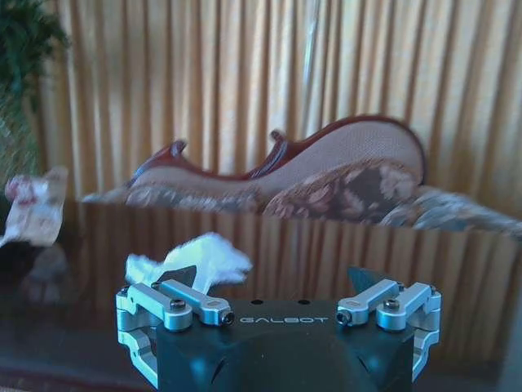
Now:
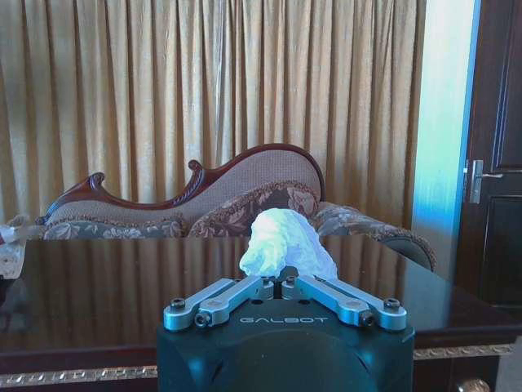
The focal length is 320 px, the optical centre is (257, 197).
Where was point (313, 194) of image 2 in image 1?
[412, 176]
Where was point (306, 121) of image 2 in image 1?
[409, 90]
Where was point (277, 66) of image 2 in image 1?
[380, 24]
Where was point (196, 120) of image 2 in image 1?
[282, 88]
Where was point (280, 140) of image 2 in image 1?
[376, 112]
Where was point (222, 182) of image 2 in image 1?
[305, 156]
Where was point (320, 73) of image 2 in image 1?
[435, 31]
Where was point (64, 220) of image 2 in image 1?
[146, 184]
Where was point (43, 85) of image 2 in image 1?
[138, 53]
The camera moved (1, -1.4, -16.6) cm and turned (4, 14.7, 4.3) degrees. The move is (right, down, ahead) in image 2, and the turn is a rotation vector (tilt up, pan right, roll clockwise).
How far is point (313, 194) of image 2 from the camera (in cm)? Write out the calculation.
In image 1: (412, 176)
Lens distortion: small
Without the rotation = (412, 176) rotated by (-4, -14.7, -4.3) degrees = (319, 192)
Shift in x = 319 - 313 = 6 px, too small to triangulate
Estimated depth ≈ 178.9 cm
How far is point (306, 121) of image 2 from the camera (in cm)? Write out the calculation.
In image 1: (409, 90)
Lens distortion: small
Without the rotation = (409, 90) rotated by (-4, -14.7, -4.3) degrees = (309, 115)
Shift in y = 115 - 121 = -6 px, too small to triangulate
Estimated depth ≈ 258.1 cm
